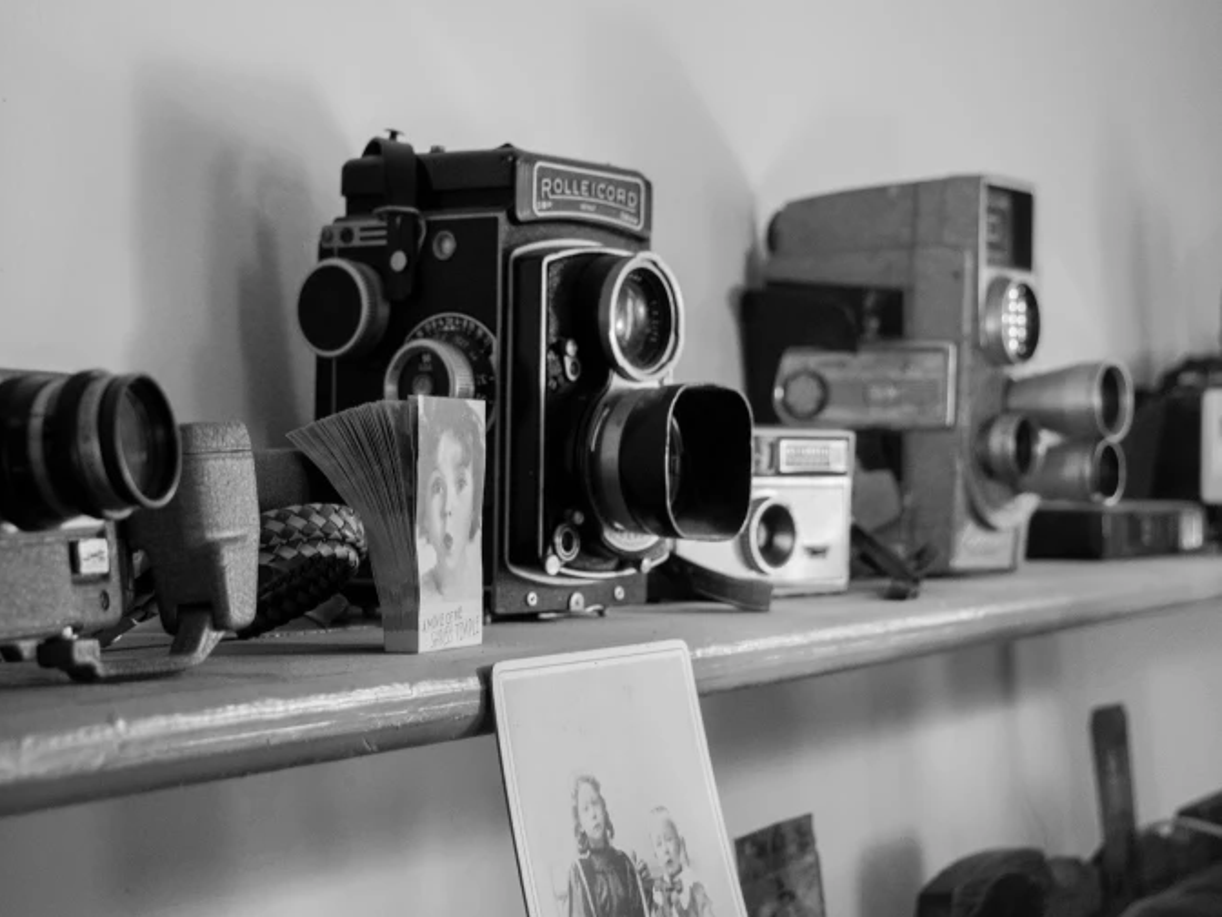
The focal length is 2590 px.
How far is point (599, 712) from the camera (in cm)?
73.9
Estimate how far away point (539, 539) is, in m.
0.80
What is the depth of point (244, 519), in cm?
67.1
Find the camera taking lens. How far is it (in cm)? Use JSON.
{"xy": [68, 448], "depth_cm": 59.9}
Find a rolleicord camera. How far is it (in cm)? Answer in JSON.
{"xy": [535, 359], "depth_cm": 80.6}
